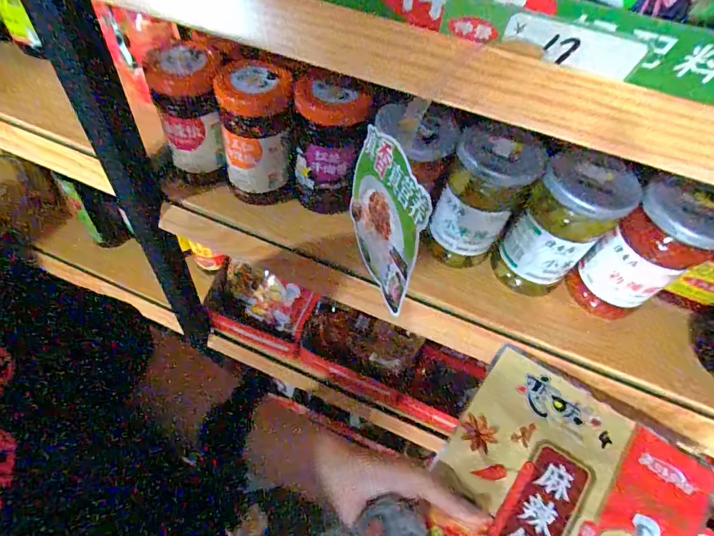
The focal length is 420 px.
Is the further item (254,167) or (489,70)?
(254,167)

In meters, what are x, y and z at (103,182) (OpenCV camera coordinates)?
(-0.258, -0.086, 0.406)

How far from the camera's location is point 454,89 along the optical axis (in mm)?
213

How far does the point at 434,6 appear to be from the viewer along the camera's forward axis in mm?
196

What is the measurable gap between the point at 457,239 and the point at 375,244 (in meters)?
0.157

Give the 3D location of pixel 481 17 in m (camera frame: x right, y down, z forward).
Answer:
(0.054, -0.112, 0.194)

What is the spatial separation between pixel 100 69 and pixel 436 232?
0.311m

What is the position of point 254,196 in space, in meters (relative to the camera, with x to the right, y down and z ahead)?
(-0.105, -0.071, 0.416)

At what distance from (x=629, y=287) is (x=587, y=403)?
9.9 centimetres

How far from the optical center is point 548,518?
12.20 inches

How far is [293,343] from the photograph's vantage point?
61.3 centimetres

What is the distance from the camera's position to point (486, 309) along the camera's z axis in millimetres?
392

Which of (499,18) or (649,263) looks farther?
(649,263)

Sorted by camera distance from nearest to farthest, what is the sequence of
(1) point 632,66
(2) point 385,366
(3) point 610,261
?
1. (1) point 632,66
2. (3) point 610,261
3. (2) point 385,366

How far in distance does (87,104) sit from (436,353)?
495 millimetres

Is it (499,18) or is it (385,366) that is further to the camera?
(385,366)

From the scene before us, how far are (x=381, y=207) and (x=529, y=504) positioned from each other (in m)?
0.246

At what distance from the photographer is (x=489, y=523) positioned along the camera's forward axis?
311mm

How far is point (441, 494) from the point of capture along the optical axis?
320 millimetres

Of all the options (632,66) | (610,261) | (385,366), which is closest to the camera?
(632,66)

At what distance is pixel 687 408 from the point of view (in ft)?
1.195

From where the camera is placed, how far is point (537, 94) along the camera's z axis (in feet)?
0.679

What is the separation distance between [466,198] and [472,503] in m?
0.231
